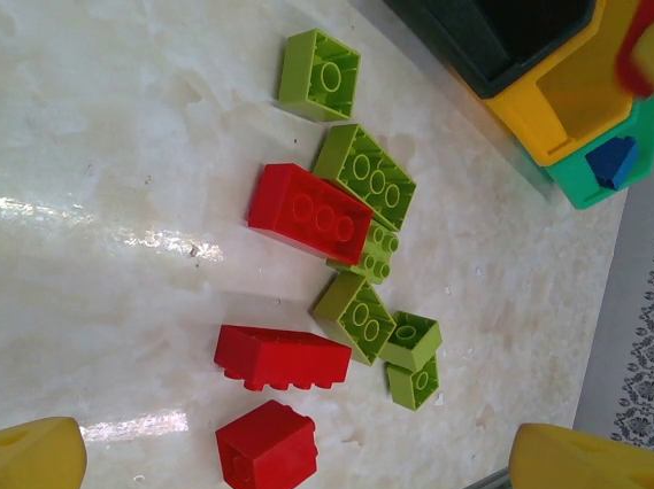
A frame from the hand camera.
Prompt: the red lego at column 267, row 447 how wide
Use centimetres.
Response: 5.4

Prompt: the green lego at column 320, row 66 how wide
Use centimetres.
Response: 3.6

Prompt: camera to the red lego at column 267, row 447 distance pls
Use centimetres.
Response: 21.3

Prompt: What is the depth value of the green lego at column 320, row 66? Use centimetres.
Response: 20.5

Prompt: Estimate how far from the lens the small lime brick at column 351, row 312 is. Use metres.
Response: 0.251

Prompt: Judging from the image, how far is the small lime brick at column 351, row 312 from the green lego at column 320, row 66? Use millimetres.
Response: 126

